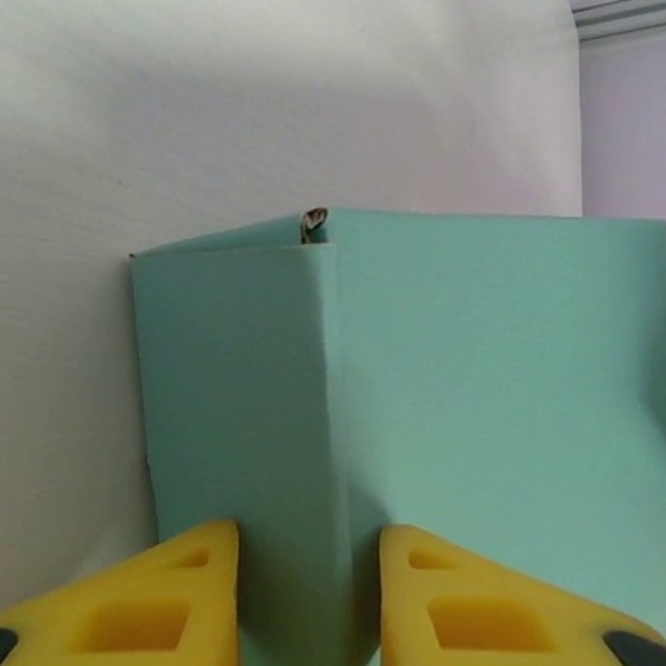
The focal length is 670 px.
To get the tool pointing straight at the teal-green thin-card paper box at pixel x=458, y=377, which way do I go and by how much? [cm] Digits only. Count left and up as positive.
[-2.3, 1.2]
If I'm looking through this camera, how far away is the teal-green thin-card paper box? [cm] Digits only.
11.3
